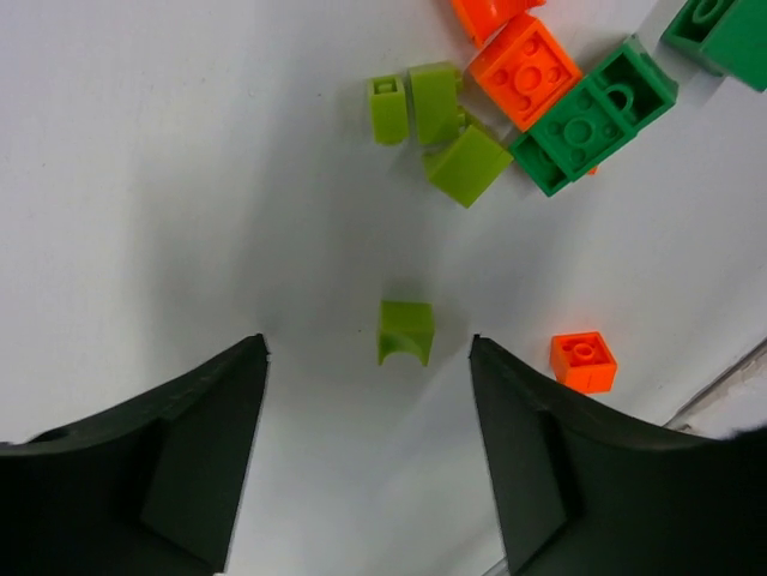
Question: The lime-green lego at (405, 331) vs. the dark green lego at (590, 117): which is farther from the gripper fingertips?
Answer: the dark green lego

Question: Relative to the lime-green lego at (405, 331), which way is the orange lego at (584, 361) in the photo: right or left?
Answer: right

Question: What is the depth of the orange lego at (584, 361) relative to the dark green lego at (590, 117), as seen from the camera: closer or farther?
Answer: farther

